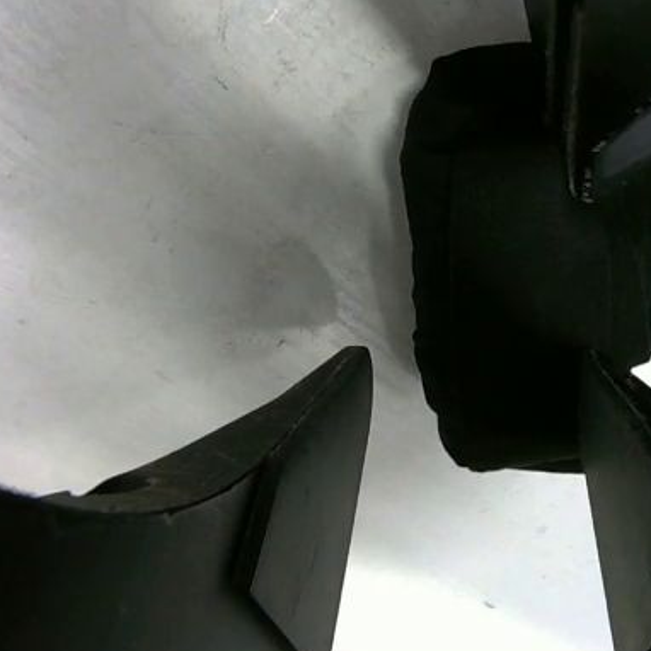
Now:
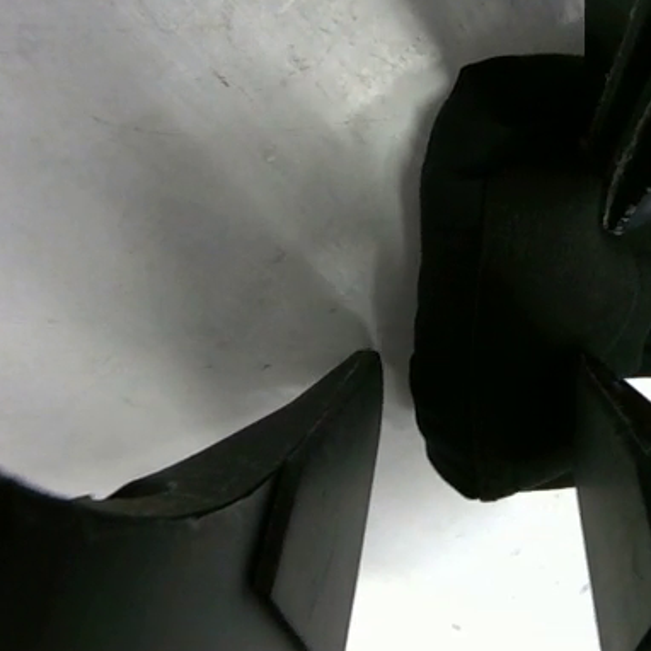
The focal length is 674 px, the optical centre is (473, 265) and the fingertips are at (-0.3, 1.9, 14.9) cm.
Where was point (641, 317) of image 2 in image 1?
[623, 284]
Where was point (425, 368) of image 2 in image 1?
[427, 343]
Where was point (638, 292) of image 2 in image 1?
[611, 255]
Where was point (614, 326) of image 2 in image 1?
[593, 286]
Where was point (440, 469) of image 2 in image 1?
[448, 445]
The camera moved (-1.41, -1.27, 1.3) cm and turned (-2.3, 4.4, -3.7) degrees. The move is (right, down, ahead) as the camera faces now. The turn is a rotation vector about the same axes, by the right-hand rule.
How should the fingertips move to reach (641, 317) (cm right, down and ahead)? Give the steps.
In image 1: (623, 284)
Lens distortion: small
Without the rotation = (623, 284) rotated by (2.3, -4.4, 3.7) degrees = (569, 265)
Parallax in x = 569 − 641 = -72 px
Pixels from centre = 569 − 473 = 96 px
Depth = (focal length × move right − pixels from centre × move ahead) / parallax = (674 × (-1.41) − 96 × 1.3) / (-72) = (-950.34 − 124.8) / (-72) = -1075.14 / (-72) = 14.9 cm
Right of the camera = (x − centre x) × depth / focal length = (641 − 473) × 14.9 / 674 = 3.7 cm
Down from the camera = (y − centre y) × depth / focal length = (317 − 265) × 14.9 / 674 = 1.1 cm
Offset = (right, down, depth) − fingertips = (3.7, 1.1, 14.9) − (-0.3, 1.9, 14.9) = (4.0, -0.8, 0.0) cm
Is that point where the fingertips would close? maybe
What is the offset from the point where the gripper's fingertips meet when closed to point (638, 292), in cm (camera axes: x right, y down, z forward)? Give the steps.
In image 1: (611, 255)
Lens distortion: small
Without the rotation = (611, 255) rotated by (2.3, -4.4, 3.7) degrees = (559, 235)
Parallax in x = 559 − 638 = -79 px
Pixels from centre = 559 − 473 = 86 px
Depth = (focal length × move right − pixels from centre × move ahead) / parallax = (674 × (-1.41) − 86 × 1.3) / (-79) = (-950.34 − 111.8) / (-79) = -1062.14 / (-79) = 13.4 cm
Right of the camera = (x − centre x) × depth / focal length = (638 − 473) × 13.4 / 674 = 3.3 cm
Down from the camera = (y − centre y) × depth / focal length = (292 − 265) × 13.4 / 674 = 0.5 cm
Offset = (right, down, depth) − fingertips = (3.3, 0.5, 13.4) − (-0.3, 1.9, 14.9) = (3.6, -1.4, -1.5) cm
Is that point where the fingertips would close? no
